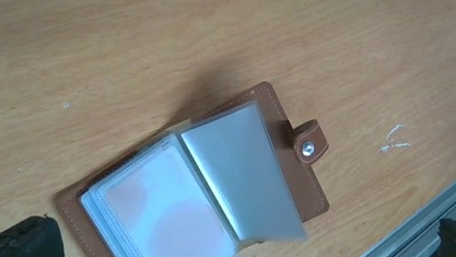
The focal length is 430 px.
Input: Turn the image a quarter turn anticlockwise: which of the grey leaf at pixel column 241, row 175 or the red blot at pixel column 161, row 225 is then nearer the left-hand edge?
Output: The grey leaf.
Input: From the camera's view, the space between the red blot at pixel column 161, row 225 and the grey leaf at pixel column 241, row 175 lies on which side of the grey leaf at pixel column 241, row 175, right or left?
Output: Left.
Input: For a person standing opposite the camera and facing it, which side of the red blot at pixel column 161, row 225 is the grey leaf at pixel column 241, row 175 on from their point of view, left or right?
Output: Left.
